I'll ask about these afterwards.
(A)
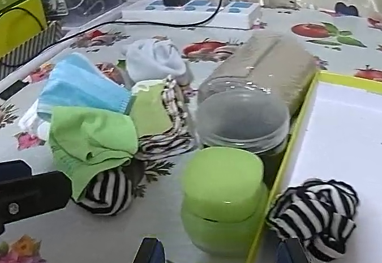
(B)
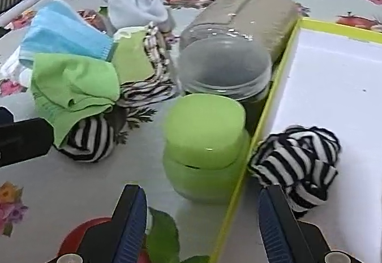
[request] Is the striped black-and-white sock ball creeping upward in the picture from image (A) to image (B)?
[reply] yes
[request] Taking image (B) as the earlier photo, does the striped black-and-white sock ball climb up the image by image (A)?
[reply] no
